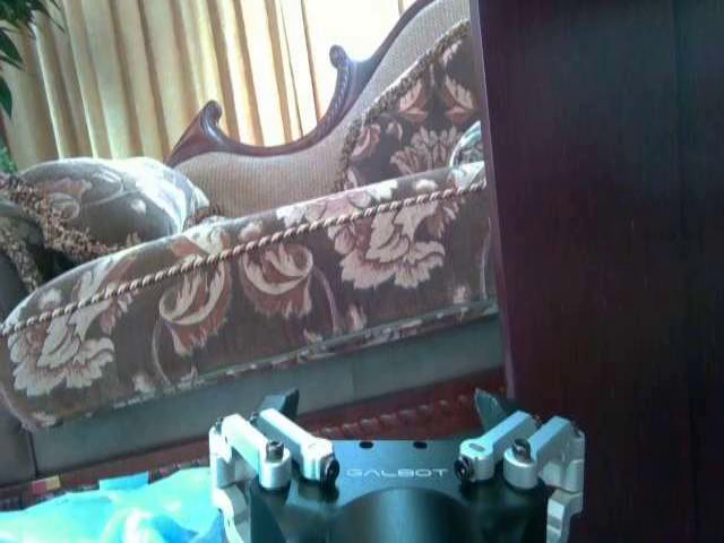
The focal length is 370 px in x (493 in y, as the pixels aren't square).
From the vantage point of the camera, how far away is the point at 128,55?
212.0cm

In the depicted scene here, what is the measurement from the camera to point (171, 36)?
2125 mm

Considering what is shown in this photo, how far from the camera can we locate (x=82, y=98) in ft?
6.989

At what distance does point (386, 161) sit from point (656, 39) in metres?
0.935

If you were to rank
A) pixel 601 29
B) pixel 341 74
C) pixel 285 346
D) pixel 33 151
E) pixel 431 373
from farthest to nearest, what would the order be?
1. pixel 33 151
2. pixel 341 74
3. pixel 431 373
4. pixel 285 346
5. pixel 601 29

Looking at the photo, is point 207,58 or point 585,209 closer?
point 585,209

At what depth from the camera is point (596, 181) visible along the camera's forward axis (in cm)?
35.4

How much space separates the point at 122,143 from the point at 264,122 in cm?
86.0

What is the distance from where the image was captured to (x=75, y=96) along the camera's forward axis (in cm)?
212.4

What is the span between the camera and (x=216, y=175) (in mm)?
1549

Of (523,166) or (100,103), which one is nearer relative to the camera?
(523,166)

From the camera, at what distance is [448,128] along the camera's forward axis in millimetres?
1270

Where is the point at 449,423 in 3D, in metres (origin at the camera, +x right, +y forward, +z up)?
(0.172, 0.754, -0.224)

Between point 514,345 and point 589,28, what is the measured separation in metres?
0.236

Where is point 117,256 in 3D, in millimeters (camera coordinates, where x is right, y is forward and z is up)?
(-480, 703, 32)

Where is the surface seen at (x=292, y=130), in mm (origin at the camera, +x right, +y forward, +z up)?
(-440, 2201, 665)

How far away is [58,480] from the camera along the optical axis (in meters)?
0.752

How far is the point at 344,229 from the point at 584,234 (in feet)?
1.289

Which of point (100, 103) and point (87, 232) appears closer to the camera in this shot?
point (87, 232)

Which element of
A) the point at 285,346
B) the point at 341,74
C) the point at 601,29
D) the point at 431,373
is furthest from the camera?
the point at 341,74

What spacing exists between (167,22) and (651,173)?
2.488 m

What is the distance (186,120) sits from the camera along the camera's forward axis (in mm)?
2213

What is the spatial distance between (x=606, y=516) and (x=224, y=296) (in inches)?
23.54
